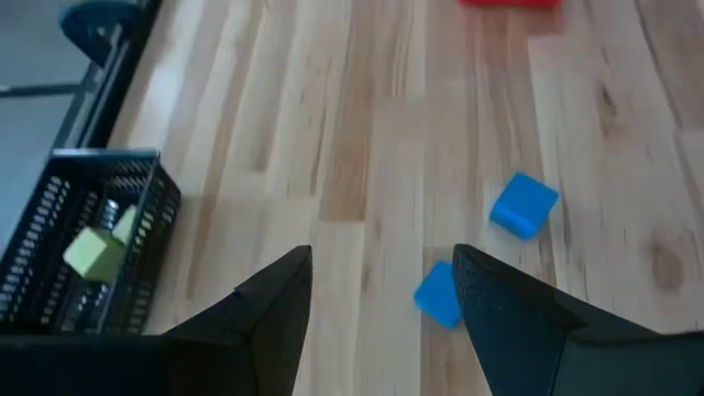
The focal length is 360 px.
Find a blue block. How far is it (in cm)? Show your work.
Position in the image: (526, 201)
Edge pixels: (509, 230), (538, 181)
Size in the image = √((538 - 509)² + (230 - 181)²) = 57 px
Physical size ≈ 3.7 cm
Distance from the camera = focal length × physical size / size in the image = 360 × 3.7 / 57 = 23.4 cm
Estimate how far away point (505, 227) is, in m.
0.250
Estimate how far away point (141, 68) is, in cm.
40.4
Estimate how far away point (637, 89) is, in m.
0.274
